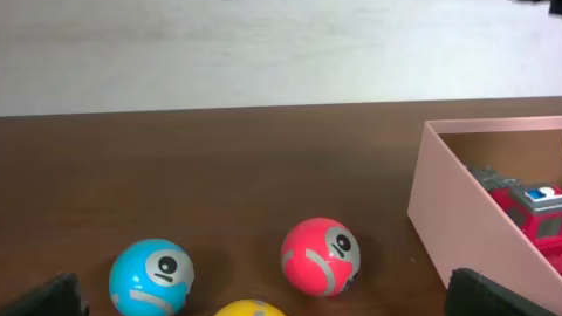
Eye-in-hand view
1. Tell which is farther away: pixel (62, 22) or pixel (457, 191). Use a full sentence.
Between pixel (457, 191) and pixel (62, 22), the one that lies farther from the camera is pixel (62, 22).
2. How far is pixel (494, 123) located from pixel (62, 22)? Roughly is fine. Tell me briefly.
From pixel (494, 123) to pixel (62, 22) it is 57 cm.
3. From this vantage point, how far off is pixel (522, 208)? Roughly is fine. Tell me briefly.
The picture puts pixel (522, 208) at a depth of 26 cm.
4. What's the camera depth reading for pixel (383, 129)? Roughly is fine. Use a full sentence.
From where the picture was taken, pixel (383, 129) is about 55 cm away.
5. How much distance separates the camera from pixel (494, 123)? Roughly is fine. Tell me briefly.
Looking through the camera, pixel (494, 123) is about 33 cm away.
6. Which one is deeper in the image, pixel (63, 50) or pixel (175, 302)? Use a full sentence.
Of pixel (175, 302) and pixel (63, 50), the more distant from the viewpoint is pixel (63, 50).
